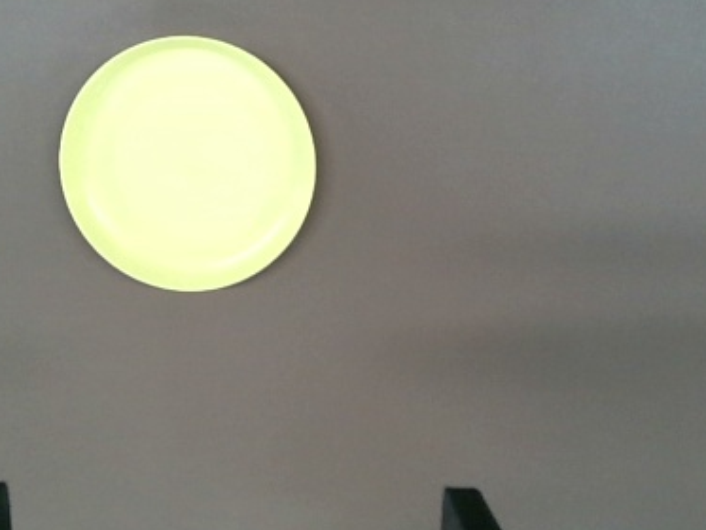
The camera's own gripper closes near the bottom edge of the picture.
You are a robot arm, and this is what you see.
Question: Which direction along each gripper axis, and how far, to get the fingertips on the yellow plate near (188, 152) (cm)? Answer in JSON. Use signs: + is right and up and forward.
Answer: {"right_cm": -5.5, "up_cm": 8.0, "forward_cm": 38.6}

